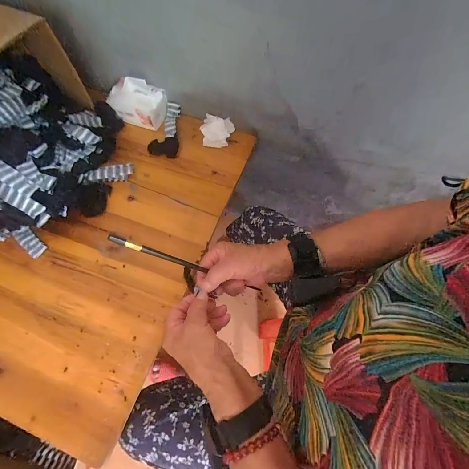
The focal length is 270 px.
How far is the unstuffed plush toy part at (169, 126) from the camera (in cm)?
71.0
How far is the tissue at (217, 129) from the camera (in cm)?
70.2
